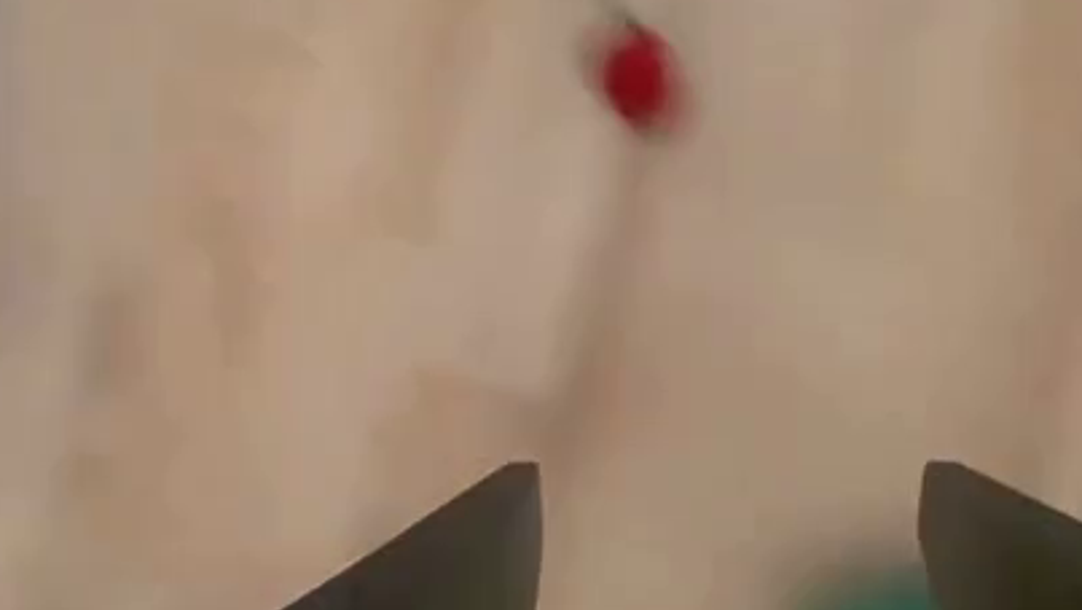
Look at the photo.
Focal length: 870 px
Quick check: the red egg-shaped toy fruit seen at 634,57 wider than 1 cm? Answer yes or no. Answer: yes
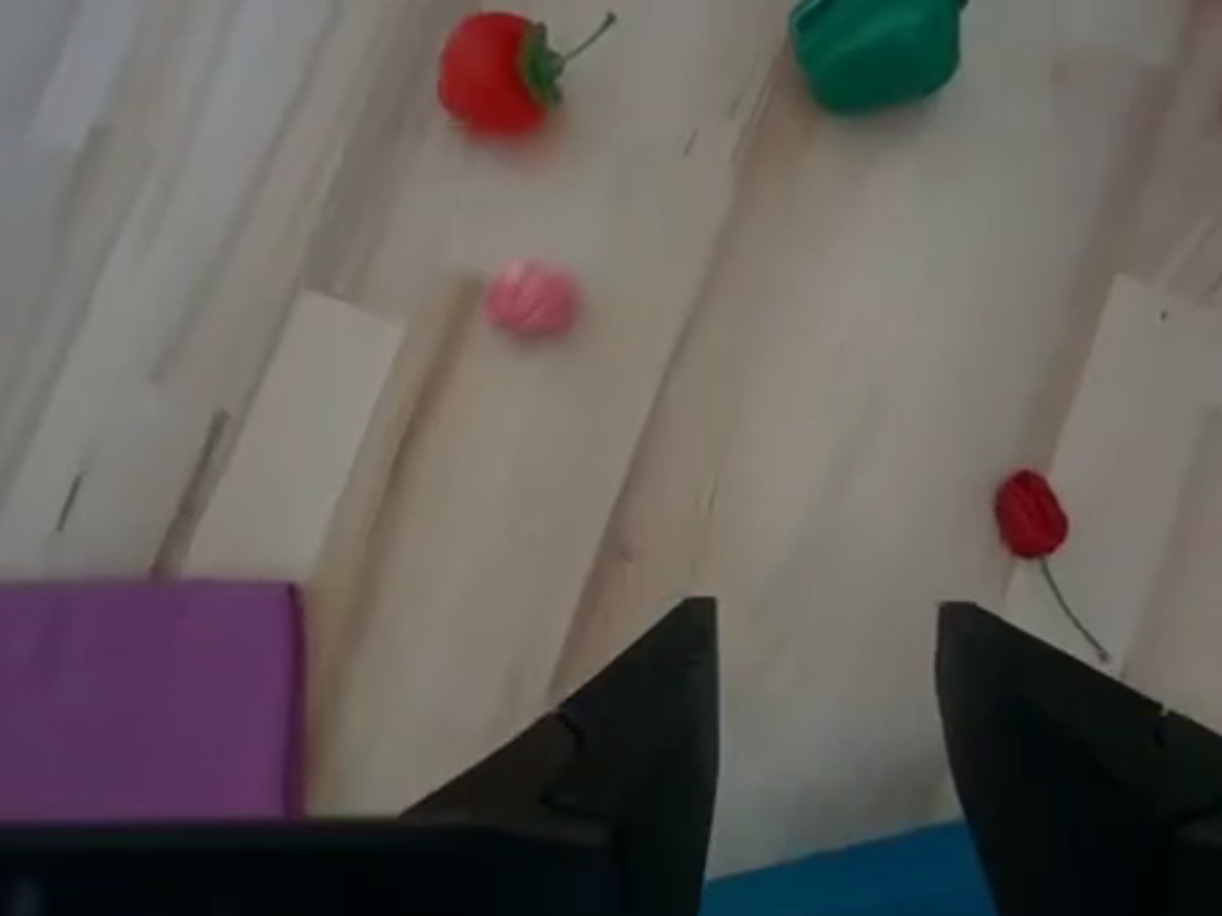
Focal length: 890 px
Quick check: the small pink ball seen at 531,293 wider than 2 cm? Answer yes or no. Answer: yes
